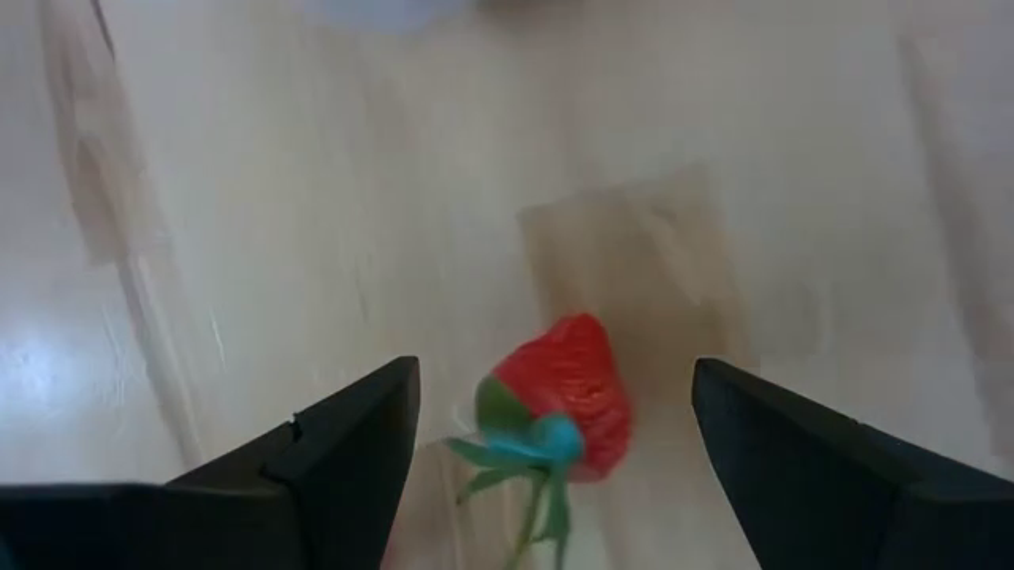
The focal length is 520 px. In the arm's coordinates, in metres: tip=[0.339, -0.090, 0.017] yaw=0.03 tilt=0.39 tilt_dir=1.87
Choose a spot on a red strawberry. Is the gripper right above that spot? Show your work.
Red strawberry: at (558, 398)
Going straight down, the gripper lands at: (558, 379)
Offset right in the picture ≈ 0.001 m
Offset up in the picture ≈ -0.001 m
Picture right, in the arm's axes = (cos(yaw), sin(yaw)) = (cos(0.03), sin(0.03)) = (1.000, 0.030)
Picture up, in the arm's axes = (-sin(yaw), cos(yaw)) = (-0.030, 1.000)
Move = offset right × picture right + offset up × picture up = 0.001 × (1.000, 0.030) + (-0.001) × (-0.030, 1.000) = (0.001, -0.001) m
Goal = tip + move = (0.339, -0.090) + (0.001, -0.001) = (0.340, -0.091) m
Length of the move = √(0.001² + (-0.001)²) = 0.001 m
Lined up (within 0.02 m)? 0.001 < 0.02, so yes
